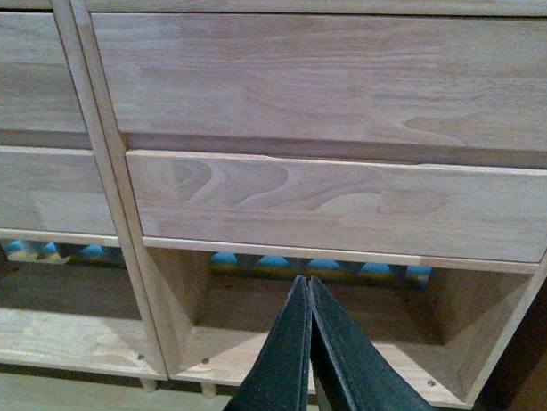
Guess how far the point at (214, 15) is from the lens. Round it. 14 inches.
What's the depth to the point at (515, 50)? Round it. 13 inches.
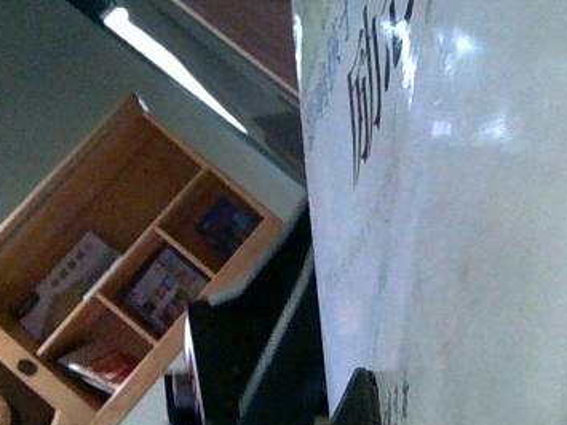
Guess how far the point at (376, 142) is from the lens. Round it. 4 inches.
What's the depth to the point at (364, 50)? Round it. 5 inches.
